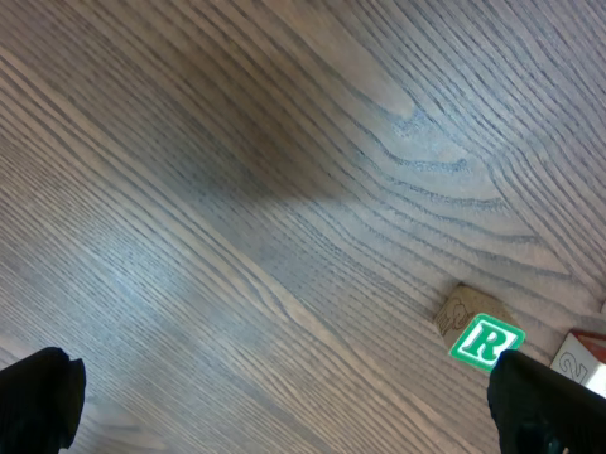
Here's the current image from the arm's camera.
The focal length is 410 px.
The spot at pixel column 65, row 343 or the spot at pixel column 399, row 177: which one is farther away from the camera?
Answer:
the spot at pixel column 65, row 343
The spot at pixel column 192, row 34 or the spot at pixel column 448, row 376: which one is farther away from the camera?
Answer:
the spot at pixel column 448, row 376
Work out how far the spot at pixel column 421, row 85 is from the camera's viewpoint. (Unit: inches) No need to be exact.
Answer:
8 inches
